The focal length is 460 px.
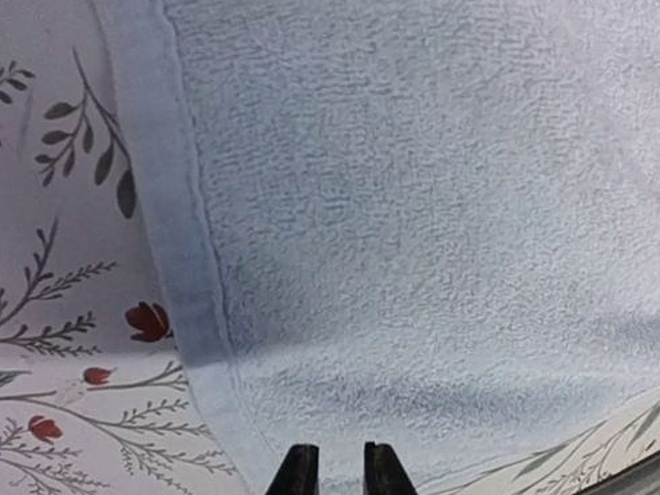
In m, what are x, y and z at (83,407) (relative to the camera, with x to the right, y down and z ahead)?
(-0.073, 0.048, 0.117)

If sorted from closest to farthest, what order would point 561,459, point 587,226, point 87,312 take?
point 87,312
point 587,226
point 561,459

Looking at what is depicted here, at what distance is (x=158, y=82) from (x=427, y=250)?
80 millimetres

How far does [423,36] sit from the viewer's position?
99 millimetres

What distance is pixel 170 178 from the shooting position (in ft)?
0.324

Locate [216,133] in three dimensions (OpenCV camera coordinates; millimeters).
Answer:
(-25, -25, 97)

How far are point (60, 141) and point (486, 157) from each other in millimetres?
106

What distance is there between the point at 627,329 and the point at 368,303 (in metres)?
0.118

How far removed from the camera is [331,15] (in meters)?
0.093

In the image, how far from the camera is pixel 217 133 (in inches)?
3.84

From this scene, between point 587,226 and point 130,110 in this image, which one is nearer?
point 130,110

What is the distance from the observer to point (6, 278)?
98mm

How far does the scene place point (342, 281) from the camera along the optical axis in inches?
4.68

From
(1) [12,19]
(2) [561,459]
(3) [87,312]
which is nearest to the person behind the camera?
(1) [12,19]

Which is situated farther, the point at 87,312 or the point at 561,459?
the point at 561,459

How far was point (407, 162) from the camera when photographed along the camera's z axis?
0.110m

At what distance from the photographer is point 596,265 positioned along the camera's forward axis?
0.139 meters

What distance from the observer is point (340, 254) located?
11.6cm

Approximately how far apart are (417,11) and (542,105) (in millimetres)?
45

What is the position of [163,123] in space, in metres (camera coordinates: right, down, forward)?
(-0.037, -0.027, 0.094)

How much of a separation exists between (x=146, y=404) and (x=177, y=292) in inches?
1.55

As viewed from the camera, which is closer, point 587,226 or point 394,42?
point 394,42

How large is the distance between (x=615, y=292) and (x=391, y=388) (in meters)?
0.091
